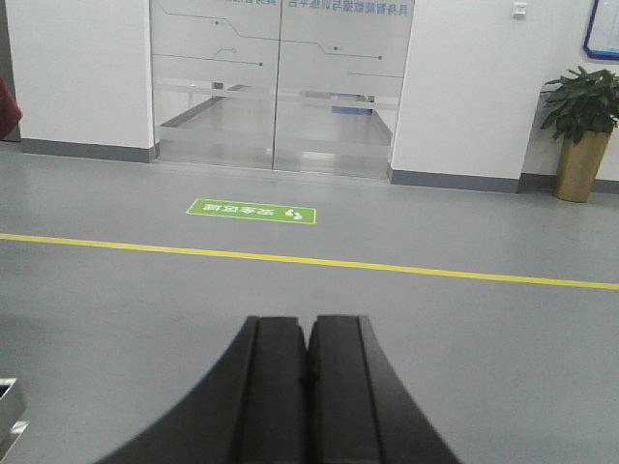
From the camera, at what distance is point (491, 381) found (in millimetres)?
1557

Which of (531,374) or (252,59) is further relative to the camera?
(252,59)

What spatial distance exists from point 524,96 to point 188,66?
2449 mm

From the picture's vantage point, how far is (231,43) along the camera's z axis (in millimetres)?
3432

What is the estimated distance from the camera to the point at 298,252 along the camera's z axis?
7.747 ft

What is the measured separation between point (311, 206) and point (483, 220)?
1080 millimetres

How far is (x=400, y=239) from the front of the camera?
262.5cm

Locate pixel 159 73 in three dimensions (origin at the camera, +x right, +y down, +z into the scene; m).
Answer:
(-1.052, -1.022, 3.531)

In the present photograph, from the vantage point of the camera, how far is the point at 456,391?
4.897 ft

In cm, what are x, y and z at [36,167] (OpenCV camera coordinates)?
(-185.5, -30.7, 333.8)

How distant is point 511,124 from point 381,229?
1.513 metres

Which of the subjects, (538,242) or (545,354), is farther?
(538,242)

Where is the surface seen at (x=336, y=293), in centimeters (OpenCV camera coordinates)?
(15.0, 34.9, 201.3)

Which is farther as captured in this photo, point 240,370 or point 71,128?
point 71,128

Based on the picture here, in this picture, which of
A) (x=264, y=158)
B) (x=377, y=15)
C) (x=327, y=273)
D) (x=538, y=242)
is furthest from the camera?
(x=264, y=158)

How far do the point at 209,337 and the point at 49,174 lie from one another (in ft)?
7.217

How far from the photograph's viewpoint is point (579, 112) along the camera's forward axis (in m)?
3.299

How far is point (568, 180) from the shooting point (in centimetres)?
355.2

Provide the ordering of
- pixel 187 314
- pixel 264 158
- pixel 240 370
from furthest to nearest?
pixel 264 158
pixel 187 314
pixel 240 370

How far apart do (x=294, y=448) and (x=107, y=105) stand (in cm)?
382.1

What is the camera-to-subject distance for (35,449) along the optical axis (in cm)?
117.5

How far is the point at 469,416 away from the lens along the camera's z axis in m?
1.400

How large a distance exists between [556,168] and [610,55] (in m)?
0.898
